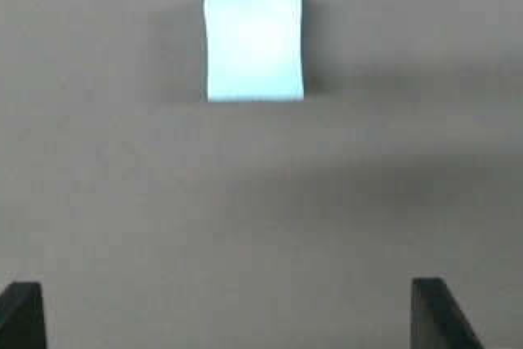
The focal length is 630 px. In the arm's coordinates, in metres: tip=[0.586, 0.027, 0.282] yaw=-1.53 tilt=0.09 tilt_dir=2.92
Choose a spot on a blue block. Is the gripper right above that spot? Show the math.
Blue block: at (252, 23)
Spot straight below the gripper: (263, 103)
Gap right in the picture ≈ -0.004 m
Gap up in the picture ≈ 0.061 m
Picture right, in the arm's axes = (cos(yaw), sin(yaw)) = (cos(-1.53), sin(-1.53)) = (0.041, -0.999)
Picture up, in the arm's axes = (-sin(yaw), cos(yaw)) = (0.999, 0.041)
Move = gap right × picture right + gap up × picture up = -0.004 × (0.041, -0.999) + 0.061 × (0.999, 0.041) = (0.061, 0.006) m
Goal = tip + move = (0.586, 0.027) + (0.061, 0.006) = (0.647, 0.033) m
Distance to move = √(0.061² + 0.006²) = 0.061 m
Lined up (within 0.02 m)? 0.061 ≥ 0.02, so no
